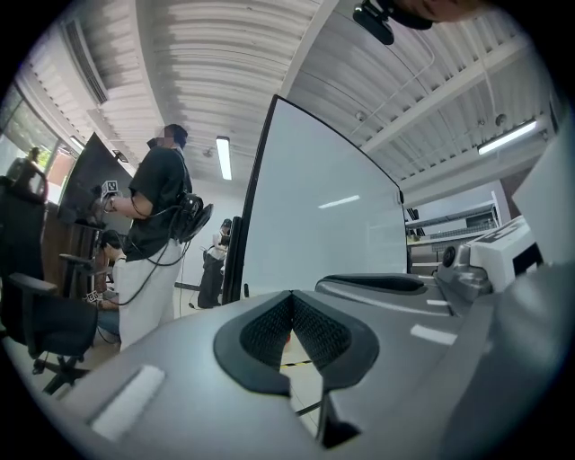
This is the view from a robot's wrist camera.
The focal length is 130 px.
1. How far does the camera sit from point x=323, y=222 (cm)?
44.7 cm
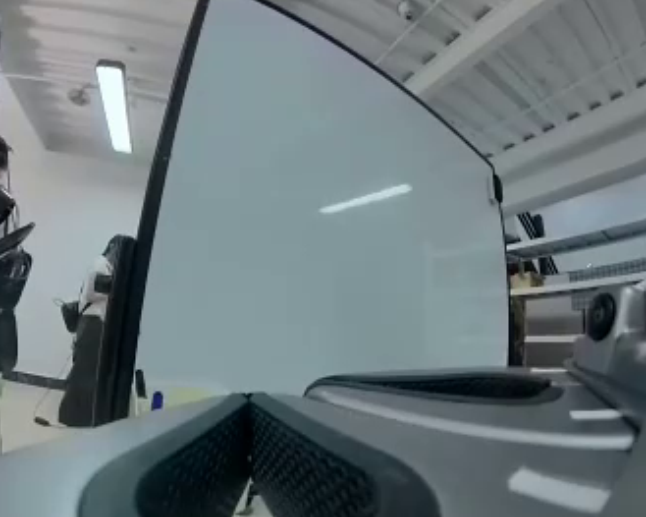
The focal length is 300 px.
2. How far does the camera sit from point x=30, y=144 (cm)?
219.8 cm
